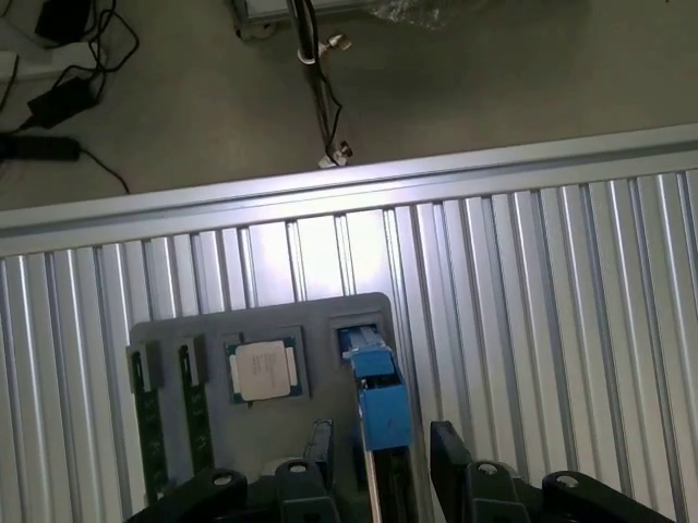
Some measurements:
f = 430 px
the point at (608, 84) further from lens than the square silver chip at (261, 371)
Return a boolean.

true

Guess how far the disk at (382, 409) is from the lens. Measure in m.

approximately 0.179 m

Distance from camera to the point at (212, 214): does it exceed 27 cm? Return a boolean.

true

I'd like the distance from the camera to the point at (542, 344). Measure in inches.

approximately 13.3 in

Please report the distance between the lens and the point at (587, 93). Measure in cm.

approximately 117.6 cm

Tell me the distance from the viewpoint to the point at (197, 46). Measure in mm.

approximately 1206 mm

